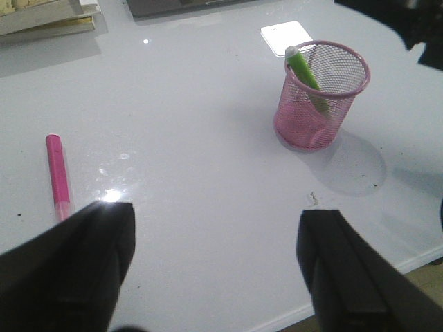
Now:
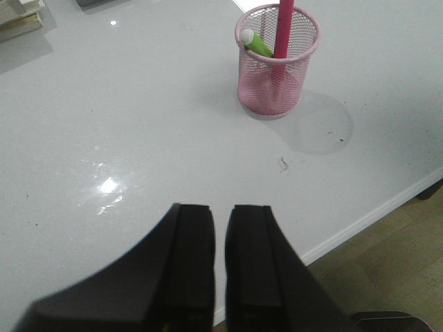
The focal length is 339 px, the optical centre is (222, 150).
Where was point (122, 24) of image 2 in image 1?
[169, 39]
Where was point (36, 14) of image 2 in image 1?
[91, 17]
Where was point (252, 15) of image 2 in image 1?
[302, 48]
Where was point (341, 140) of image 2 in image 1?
[374, 185]
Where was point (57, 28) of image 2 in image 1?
[108, 33]
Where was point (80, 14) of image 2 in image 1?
[132, 23]
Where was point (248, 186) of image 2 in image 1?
[274, 215]
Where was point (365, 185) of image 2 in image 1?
[394, 235]
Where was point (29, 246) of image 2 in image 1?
hidden
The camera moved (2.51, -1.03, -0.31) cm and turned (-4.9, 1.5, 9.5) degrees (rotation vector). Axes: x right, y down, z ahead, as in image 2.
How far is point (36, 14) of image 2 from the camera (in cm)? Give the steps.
Match in image 1: (91, 17)
Lens distortion: small
Without the rotation = (91, 17) rotated by (4.9, -1.5, -9.5) degrees = (52, 6)
Parallax in x = 52 - 36 = 16 px
Pixels from centre = 52 - 222 = -170 px
Depth = (focal length * move right - pixels from centre * move ahead) / parallax = (339 * 2.51 - (-170) * (-0.31)) / 16 = (850.89 - 52.7) / 16 = 798.19 / 16 = 49.9 cm
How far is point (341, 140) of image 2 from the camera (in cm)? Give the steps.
Match in image 1: (374, 185)
Lens distortion: small
Without the rotation = (374, 185) rotated by (4.9, -1.5, -9.5) degrees = (364, 131)
Parallax in x = 364 - 341 = 23 px
Pixels from centre = 364 - 222 = 142 px
Depth = (focal length * move right - pixels from centre * move ahead) / parallax = (339 * 2.51 - 142 * (-0.31)) / 23 = (850.89 - (-44.02)) / 23 = 894.91 / 23 = 38.9 cm
